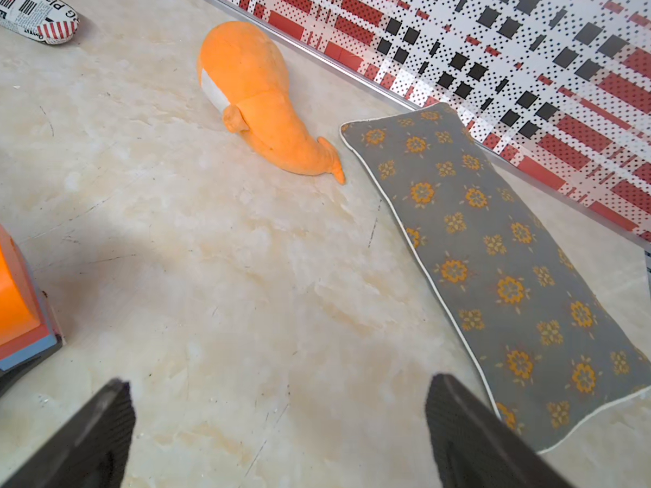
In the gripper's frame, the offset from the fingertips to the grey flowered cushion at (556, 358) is 25.2 centimetres right, 17.9 centimetres down and 17.6 centimetres forward.
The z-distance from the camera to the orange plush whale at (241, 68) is 40.9 centimetres.
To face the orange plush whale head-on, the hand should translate 4.2 centimetres left and 2.8 centimetres up.
